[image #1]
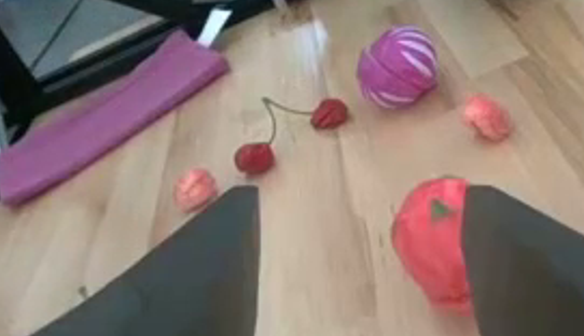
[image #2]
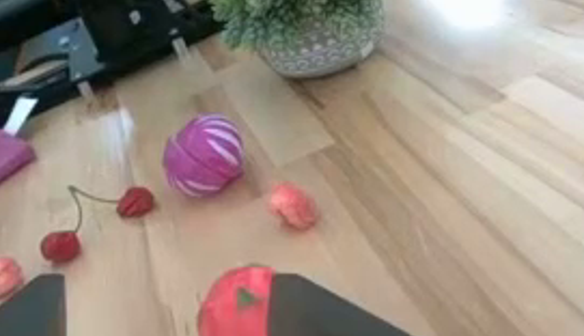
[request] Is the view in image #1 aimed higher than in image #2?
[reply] No.
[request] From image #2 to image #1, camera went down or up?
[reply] Down.
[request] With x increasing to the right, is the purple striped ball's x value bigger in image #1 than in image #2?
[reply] Yes.
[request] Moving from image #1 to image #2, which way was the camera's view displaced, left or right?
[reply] Right.
